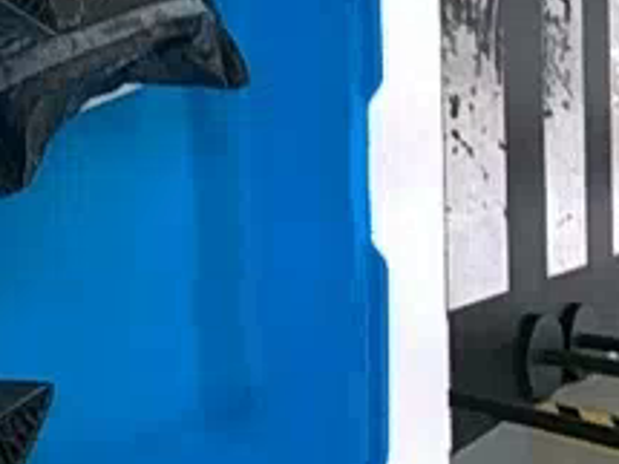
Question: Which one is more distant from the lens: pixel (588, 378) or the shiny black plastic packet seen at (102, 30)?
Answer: pixel (588, 378)

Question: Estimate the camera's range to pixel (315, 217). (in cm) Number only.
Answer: 31.8

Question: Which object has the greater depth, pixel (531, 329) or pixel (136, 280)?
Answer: pixel (531, 329)

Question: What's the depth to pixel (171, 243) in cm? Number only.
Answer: 30.7

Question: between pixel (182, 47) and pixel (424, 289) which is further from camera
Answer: pixel (424, 289)

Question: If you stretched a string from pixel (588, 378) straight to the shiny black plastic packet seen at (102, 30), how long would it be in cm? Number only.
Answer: 279.1

